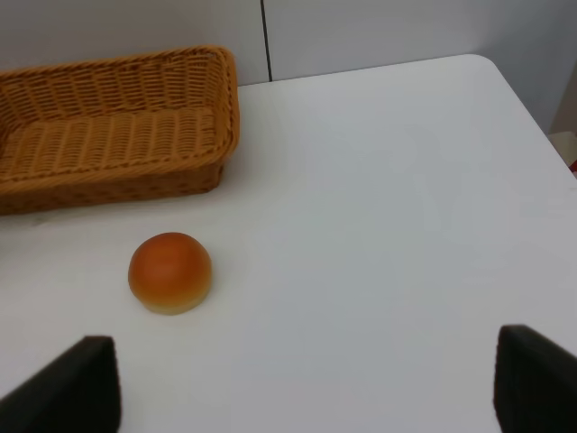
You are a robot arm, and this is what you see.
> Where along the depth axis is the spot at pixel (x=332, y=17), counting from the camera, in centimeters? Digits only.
60.7
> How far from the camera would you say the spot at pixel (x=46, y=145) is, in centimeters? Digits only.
60.1
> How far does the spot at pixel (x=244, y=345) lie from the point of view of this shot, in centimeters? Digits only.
42.3
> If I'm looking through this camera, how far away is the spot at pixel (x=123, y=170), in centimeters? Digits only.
47.8
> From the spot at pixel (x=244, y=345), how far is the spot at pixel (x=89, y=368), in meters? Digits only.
0.319
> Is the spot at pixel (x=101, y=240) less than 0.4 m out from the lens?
No
